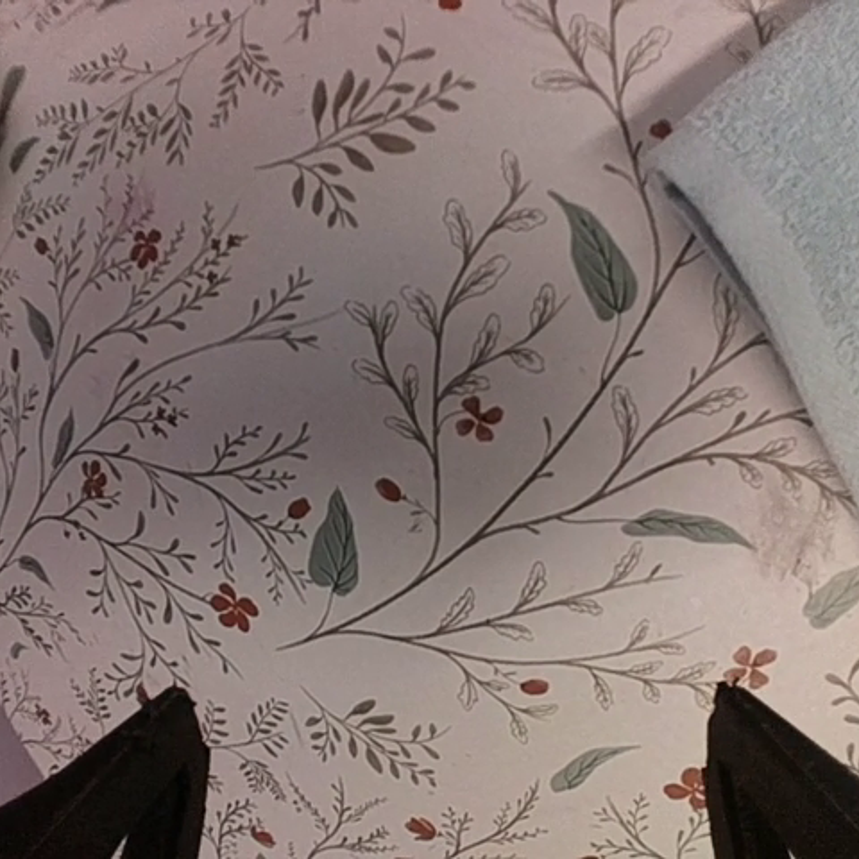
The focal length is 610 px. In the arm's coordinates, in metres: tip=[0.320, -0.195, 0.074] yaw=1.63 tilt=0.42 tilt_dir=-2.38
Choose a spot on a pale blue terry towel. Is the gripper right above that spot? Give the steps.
Pale blue terry towel: pixel (854, 170)
Where the gripper would land: (527, 579)
Offset right in the image ≈ 0.079 m
Offset up in the image ≈ 0.106 m
Image right, in the arm's axes = (cos(yaw), sin(yaw)) = (cos(1.63), sin(1.63)) = (-0.059, 0.998)
Image up, in the arm's axes = (-sin(yaw), cos(yaw)) = (-0.998, -0.059)
Move = offset right · image right + offset up · image up = 0.079 · (-0.059, 0.998) + 0.106 · (-0.998, -0.059) = (-0.110, 0.073) m
Goal = tip + move = (0.320, -0.195) + (-0.110, 0.073) = (0.210, -0.122) m
Distance to move = √((-0.110)² + 0.073²) = 0.132 m
Lined up (within 0.02 m)? 0.132 ≥ 0.02, so no
